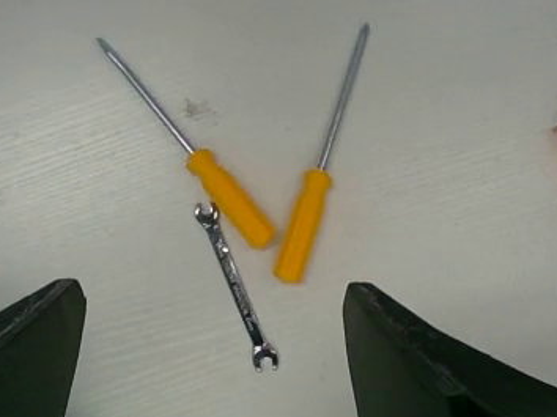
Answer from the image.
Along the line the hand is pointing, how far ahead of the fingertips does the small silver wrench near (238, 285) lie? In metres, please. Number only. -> 0.124
